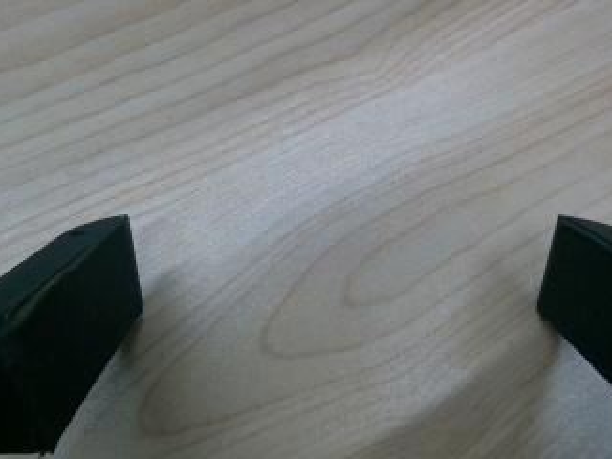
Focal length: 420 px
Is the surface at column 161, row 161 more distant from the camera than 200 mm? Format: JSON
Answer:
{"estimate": false}
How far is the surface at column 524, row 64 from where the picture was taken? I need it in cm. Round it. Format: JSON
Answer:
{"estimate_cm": 13}
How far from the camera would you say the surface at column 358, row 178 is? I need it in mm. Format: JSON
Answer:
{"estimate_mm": 113}
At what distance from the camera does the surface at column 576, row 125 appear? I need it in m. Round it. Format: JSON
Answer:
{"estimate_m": 0.12}
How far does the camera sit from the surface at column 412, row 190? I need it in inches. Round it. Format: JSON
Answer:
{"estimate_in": 4}
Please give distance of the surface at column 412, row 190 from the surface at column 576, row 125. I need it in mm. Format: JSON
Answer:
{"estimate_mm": 56}
